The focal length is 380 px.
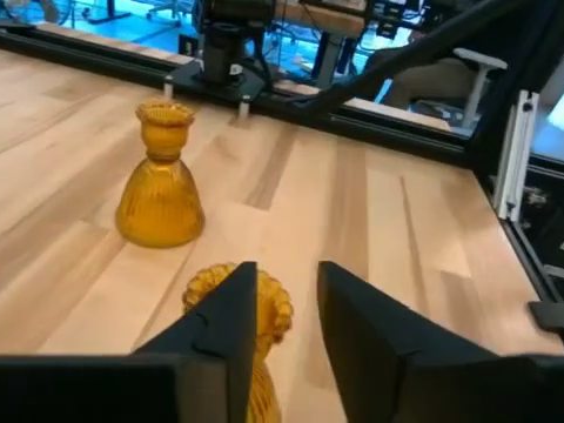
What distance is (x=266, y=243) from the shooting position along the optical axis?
0.305m

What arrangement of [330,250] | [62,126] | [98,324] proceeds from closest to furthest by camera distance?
[98,324] → [330,250] → [62,126]

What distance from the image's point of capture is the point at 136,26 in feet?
12.571

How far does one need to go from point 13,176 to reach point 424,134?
49.3 cm

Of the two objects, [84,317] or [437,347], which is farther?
[84,317]

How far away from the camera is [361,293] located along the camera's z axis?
8.4cm

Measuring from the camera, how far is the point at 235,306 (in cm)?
7.6

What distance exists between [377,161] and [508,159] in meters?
0.141

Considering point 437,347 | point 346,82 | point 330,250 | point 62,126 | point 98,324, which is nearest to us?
point 437,347

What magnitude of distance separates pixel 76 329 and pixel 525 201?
542mm

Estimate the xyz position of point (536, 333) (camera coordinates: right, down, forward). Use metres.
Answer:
(0.186, 0.089, 0.289)

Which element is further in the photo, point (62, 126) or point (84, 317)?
point (62, 126)

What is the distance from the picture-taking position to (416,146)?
19.93 inches

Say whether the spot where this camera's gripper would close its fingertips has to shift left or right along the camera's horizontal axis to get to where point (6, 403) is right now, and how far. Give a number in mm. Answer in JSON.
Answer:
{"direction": "left", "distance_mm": 28}

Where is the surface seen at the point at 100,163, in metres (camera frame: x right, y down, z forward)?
(-0.171, -0.045, 0.347)

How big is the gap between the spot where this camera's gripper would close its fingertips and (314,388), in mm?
131

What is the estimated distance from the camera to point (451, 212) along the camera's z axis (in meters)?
0.413

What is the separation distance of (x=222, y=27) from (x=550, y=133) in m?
3.808

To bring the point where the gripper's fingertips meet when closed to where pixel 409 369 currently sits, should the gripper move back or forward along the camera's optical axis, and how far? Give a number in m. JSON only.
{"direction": "back", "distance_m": 0.052}

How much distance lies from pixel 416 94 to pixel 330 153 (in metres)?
1.612

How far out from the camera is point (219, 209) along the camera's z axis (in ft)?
1.077

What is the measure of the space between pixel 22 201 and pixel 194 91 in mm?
284

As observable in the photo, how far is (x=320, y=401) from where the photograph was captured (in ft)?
0.679

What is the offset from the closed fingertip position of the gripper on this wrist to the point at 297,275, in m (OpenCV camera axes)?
(0.009, 0.027, 0.174)

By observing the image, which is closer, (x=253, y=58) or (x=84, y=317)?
(x=84, y=317)

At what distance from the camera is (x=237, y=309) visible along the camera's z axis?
0.243 feet

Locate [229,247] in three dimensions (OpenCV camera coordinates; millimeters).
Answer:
(-41, 28, 293)
